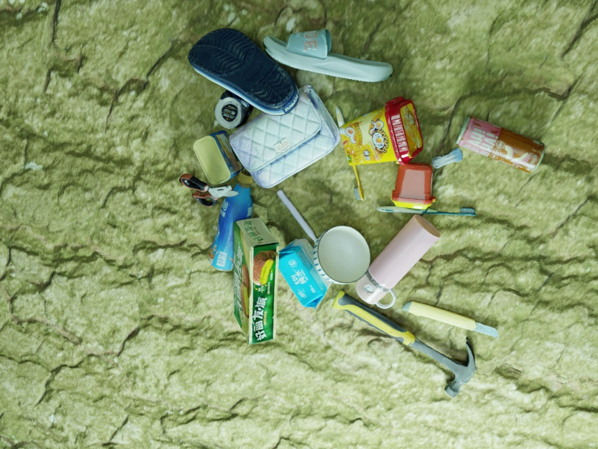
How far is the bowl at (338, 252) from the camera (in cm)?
115.0
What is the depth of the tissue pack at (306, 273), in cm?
117.8
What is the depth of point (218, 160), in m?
1.125
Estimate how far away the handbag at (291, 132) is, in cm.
111.3
